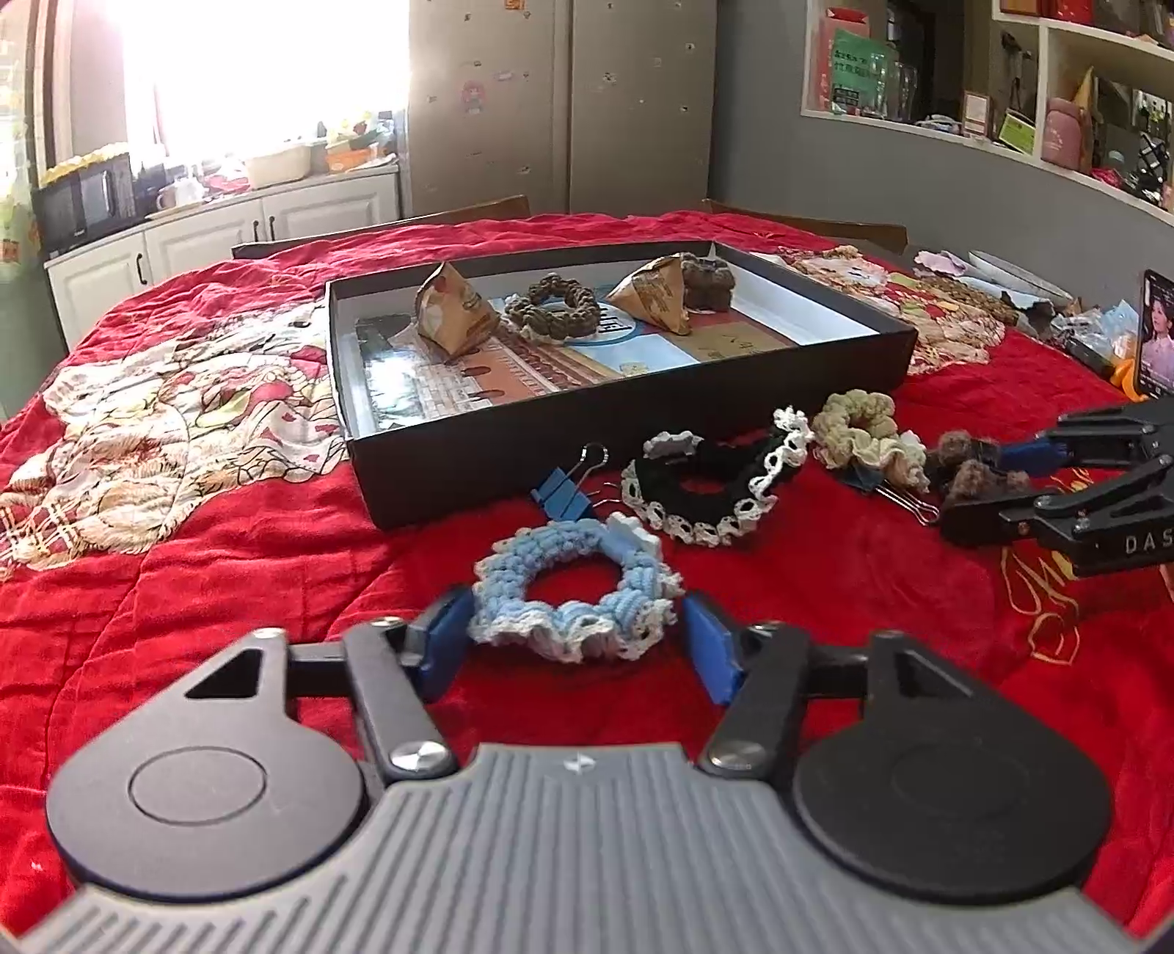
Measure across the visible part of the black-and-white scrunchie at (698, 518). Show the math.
Actual size: about 6.6 cm
Edge pixels: (624, 502), (798, 468)
Size in the image = sqrt((798 - 624)^2 + (502 - 468)^2) = 177 px
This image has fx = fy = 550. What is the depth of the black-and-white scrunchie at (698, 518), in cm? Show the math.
Distance = focal length * actual size / size in the image = 550 * 6.6 / 177 = 20.5 cm
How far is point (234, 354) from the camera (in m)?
0.333
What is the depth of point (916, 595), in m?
0.165
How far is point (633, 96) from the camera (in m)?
1.311
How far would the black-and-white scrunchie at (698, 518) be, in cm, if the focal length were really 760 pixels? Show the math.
Distance = focal length * actual size / size in the image = 760 * 6.6 / 177 = 28.3 cm
